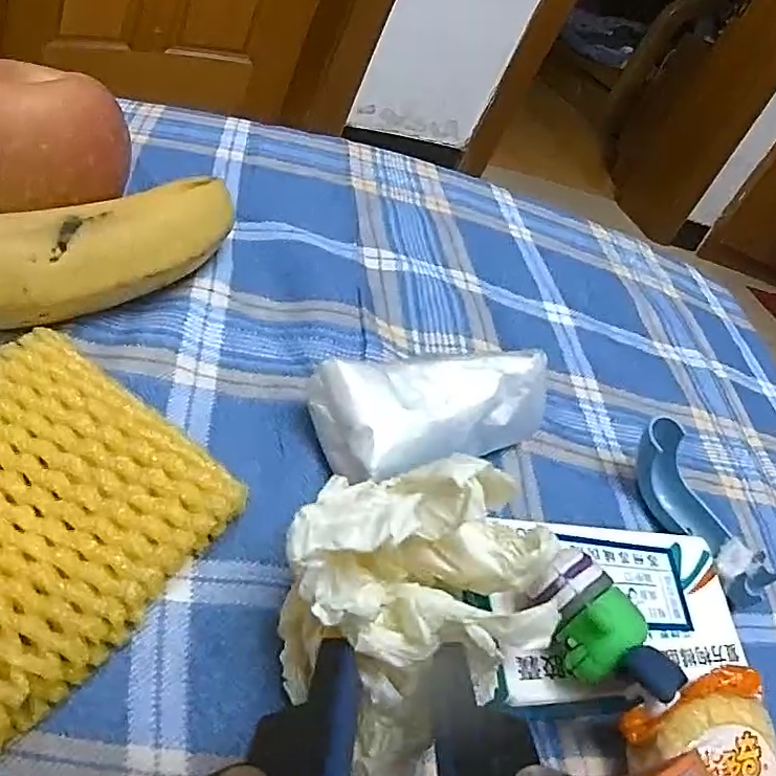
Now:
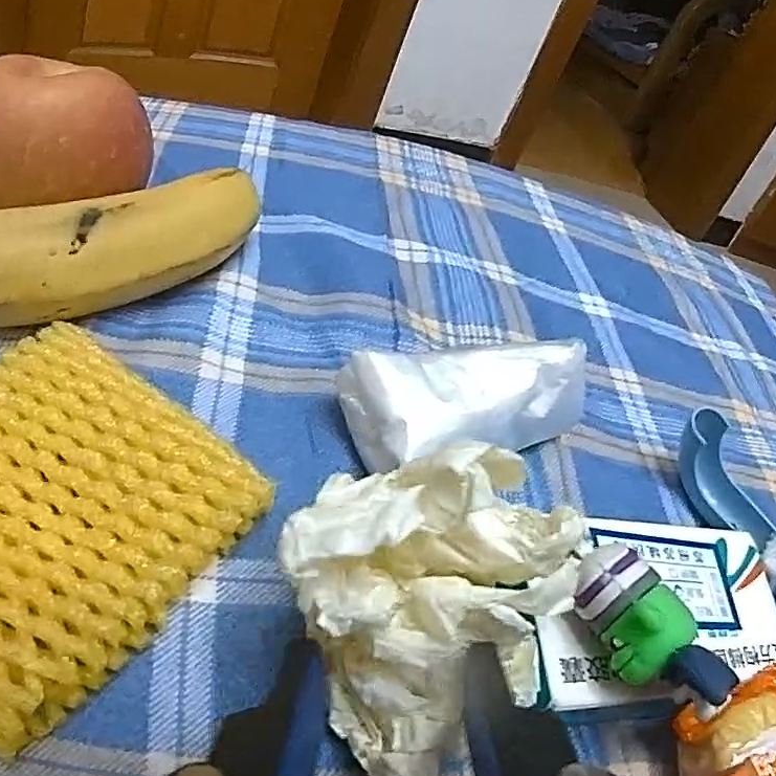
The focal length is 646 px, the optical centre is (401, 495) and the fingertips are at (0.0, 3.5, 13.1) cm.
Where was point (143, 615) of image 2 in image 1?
[123, 613]
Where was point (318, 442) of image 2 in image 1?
[287, 447]
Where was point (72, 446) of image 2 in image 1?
[54, 450]
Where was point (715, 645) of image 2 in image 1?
[666, 646]
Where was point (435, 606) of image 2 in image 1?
[414, 611]
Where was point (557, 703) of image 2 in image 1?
[514, 698]
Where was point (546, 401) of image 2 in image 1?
[507, 410]
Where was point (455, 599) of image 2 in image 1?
[433, 607]
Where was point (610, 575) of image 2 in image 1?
[564, 578]
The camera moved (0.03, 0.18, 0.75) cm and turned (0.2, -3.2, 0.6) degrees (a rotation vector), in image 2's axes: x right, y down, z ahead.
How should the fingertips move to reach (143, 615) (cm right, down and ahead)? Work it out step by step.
In image 1: (123, 613)
Lens distortion: too large to triangulate
Estimated depth ≈ 11.7 cm
Right of the camera ≈ -5.0 cm
Down from the camera ≈ 2.3 cm
Offset = (right, down, depth) − fingertips = (-5.0, 2.3, 11.7) − (0.0, 3.5, 13.1) = (-5.0, -1.2, -1.4) cm
Between the fingers? no
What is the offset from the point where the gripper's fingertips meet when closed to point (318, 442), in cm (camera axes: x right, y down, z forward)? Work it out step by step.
In image 1: (287, 447)
Lens distortion: small
With the camera's turn undone = (287, 447) rotated by (-0.2, 3.2, -0.6) degrees = (323, 451)
Parallax in y = 451 − 442 = 9 px, too small to triangulate
Estimated depth ≈ 17.1 cm
Right of the camera = (x − centre x) × depth / focal length = (318 − 401) × 17.1 / 646 = -2.2 cm
Down from the camera = (y − centre y) × depth / focal length = (442 − 495) × 17.1 / 646 = -1.4 cm
Offset = (right, down, depth) − fingertips = (-2.2, -1.4, 17.1) − (0.0, 3.5, 13.1) = (-2.2, -4.9, 4.0) cm
Between the fingers? no
